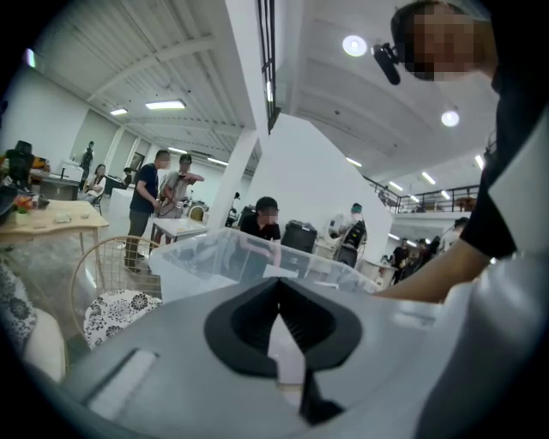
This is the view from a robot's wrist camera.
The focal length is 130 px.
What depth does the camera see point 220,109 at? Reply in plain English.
The depth of point 220,109 is 194.7 cm.
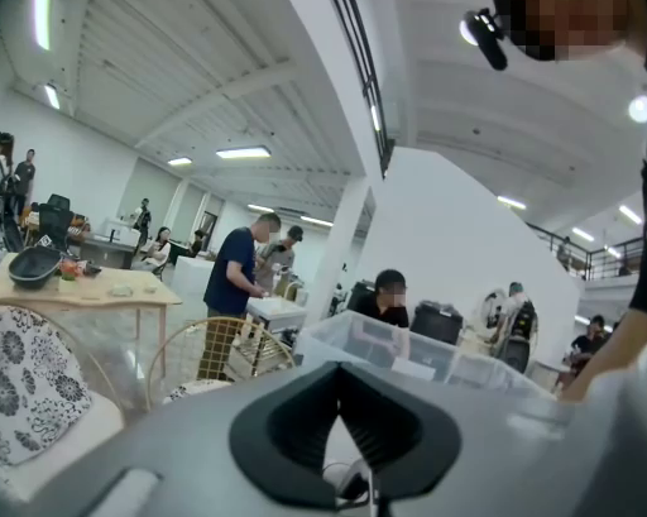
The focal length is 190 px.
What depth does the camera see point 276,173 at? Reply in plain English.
The depth of point 276,173 is 357.1 cm.
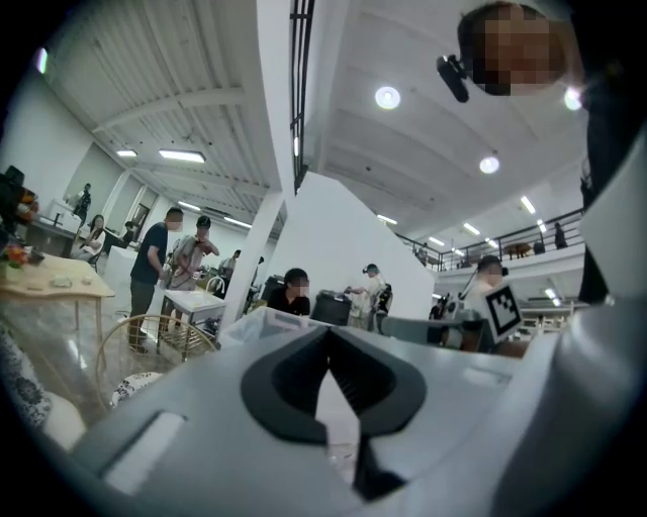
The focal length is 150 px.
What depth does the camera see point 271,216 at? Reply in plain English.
The depth of point 271,216 is 225.2 cm.
